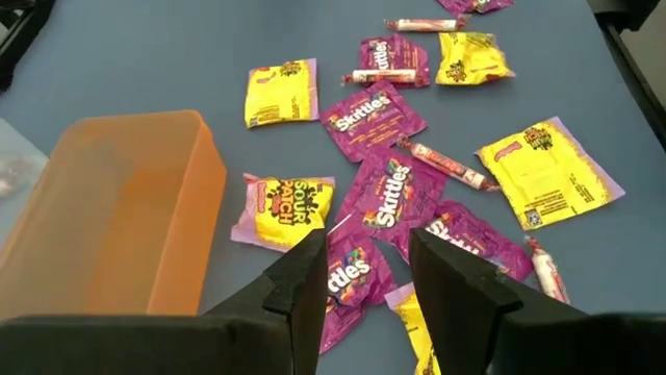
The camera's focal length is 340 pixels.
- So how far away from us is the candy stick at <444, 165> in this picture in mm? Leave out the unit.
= 281
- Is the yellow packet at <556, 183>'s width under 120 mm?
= yes
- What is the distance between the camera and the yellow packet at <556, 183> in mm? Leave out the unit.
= 261
